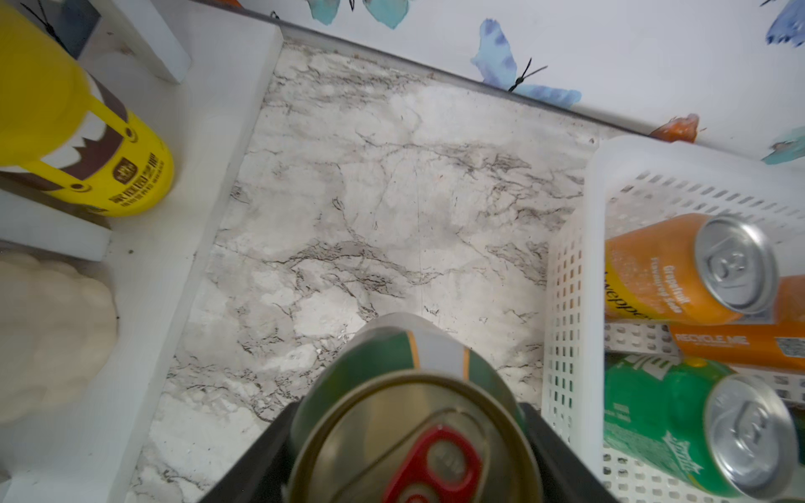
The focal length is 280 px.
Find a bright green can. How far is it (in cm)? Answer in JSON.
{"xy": [700, 420], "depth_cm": 13.7}
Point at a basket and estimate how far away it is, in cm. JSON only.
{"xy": [650, 180], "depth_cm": 20.0}
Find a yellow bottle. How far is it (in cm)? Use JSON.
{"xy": [79, 149], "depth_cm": 16.2}
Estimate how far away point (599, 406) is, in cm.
14.6
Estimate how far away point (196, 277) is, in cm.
22.9
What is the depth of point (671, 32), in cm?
24.8
